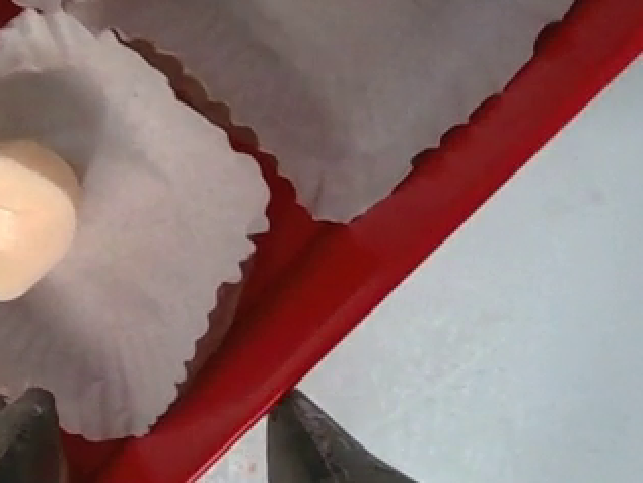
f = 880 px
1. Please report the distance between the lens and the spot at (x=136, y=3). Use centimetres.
Depth: 13.2 centimetres.
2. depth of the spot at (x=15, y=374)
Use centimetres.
Maybe 15.5 centimetres.
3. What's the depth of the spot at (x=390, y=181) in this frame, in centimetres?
The spot at (x=390, y=181) sits about 14.2 centimetres away.
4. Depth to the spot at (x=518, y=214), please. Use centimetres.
The camera is 19.2 centimetres from the spot at (x=518, y=214).
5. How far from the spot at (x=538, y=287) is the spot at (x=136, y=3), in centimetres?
Looks like 11.0 centimetres.
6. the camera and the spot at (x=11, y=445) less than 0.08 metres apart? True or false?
False
